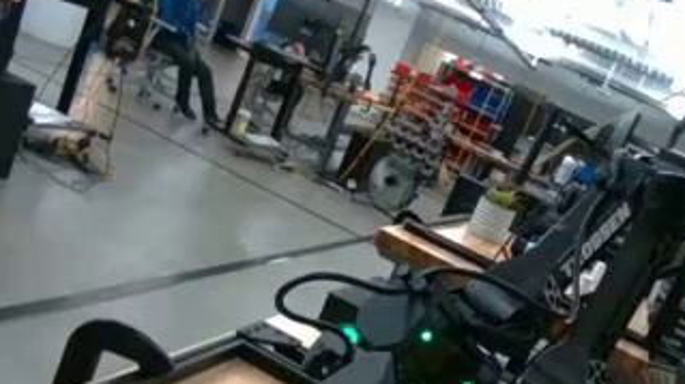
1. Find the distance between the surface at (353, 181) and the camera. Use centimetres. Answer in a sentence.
The camera is separated from the surface at (353, 181) by 558.3 centimetres.
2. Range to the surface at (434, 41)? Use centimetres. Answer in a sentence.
The surface at (434, 41) is at a depth of 558.1 centimetres.
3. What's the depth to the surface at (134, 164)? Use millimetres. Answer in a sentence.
From the viewpoint of this photo, the surface at (134, 164) is 5159 millimetres away.
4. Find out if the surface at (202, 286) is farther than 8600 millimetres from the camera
no
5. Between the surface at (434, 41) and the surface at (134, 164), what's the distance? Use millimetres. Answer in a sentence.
The surface at (134, 164) lies at a distance from the surface at (434, 41) of about 2384 millimetres.
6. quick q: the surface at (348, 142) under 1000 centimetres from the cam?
yes
